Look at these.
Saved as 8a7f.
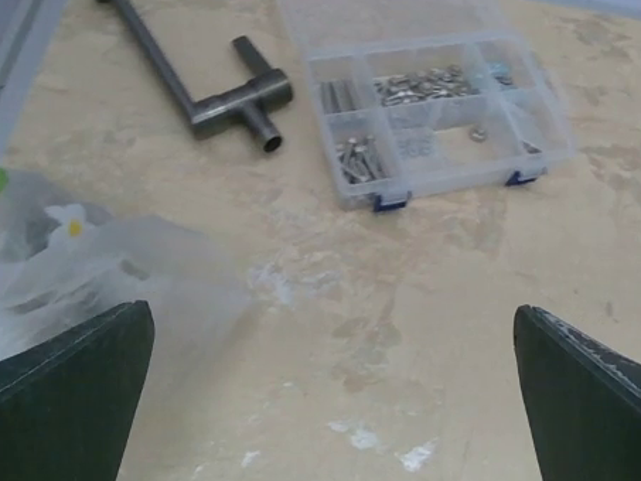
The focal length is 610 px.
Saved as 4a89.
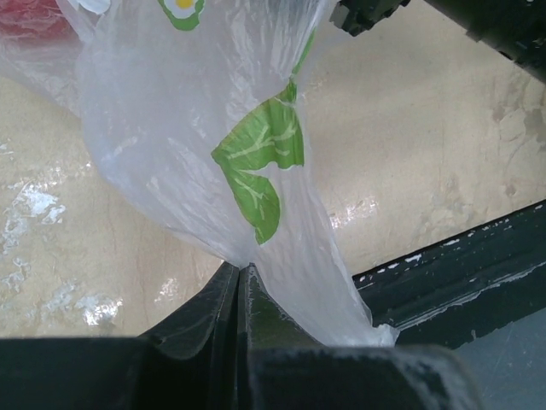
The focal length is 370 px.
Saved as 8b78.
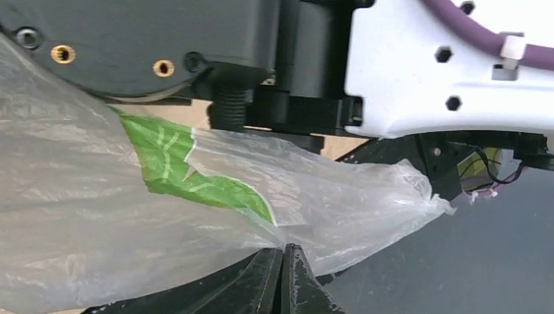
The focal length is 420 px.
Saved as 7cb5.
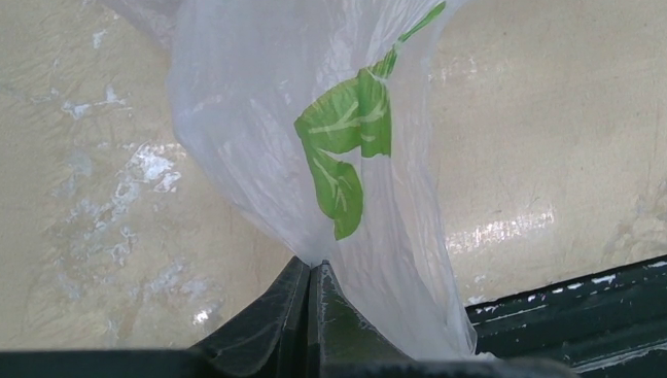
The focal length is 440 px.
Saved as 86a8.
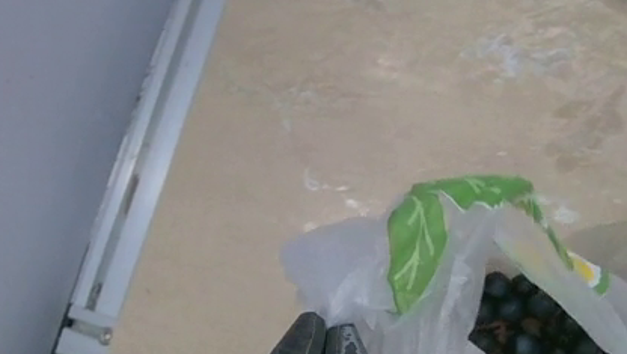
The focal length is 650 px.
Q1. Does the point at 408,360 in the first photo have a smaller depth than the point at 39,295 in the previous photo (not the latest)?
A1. no

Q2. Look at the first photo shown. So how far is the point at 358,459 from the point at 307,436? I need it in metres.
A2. 0.036

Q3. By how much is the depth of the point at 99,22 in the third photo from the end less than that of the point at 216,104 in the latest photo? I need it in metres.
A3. 0.402

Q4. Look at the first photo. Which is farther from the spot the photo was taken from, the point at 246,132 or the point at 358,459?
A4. point at 246,132

